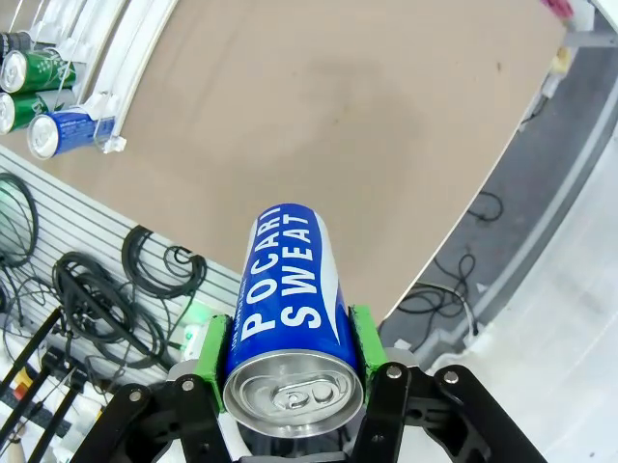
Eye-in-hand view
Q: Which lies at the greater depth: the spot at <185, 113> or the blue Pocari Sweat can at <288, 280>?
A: The spot at <185, 113>, it's more distant.
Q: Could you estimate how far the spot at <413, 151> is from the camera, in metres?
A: Approximately 0.446 metres.
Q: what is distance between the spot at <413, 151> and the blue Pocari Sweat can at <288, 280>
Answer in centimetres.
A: Around 36.7 centimetres, point to point.
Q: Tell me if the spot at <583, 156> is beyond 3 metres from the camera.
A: Nope.
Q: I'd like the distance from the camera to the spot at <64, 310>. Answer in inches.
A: I'd estimate 27.0 inches.
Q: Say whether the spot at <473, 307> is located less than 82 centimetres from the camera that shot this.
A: Nope.
